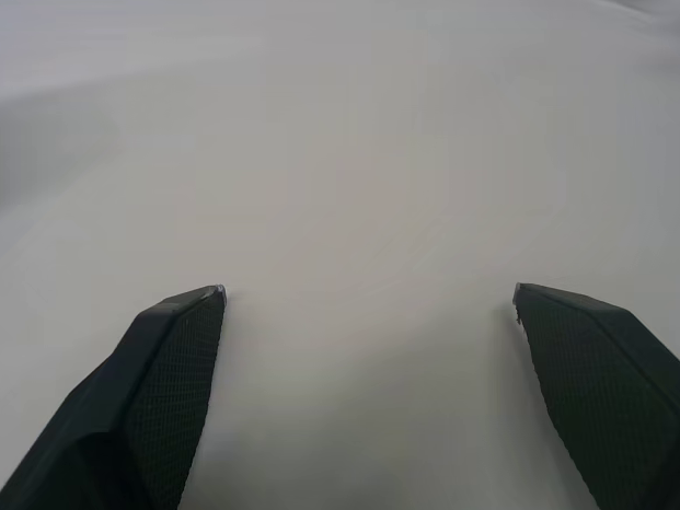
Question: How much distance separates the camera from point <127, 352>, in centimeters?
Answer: 7 centimeters

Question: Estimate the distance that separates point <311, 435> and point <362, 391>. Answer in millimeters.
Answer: 16 millimeters

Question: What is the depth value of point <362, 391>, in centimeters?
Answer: 10 centimeters

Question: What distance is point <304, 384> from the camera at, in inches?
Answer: 4 inches

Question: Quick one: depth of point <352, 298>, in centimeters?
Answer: 11 centimeters

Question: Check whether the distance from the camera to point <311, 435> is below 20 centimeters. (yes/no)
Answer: Yes

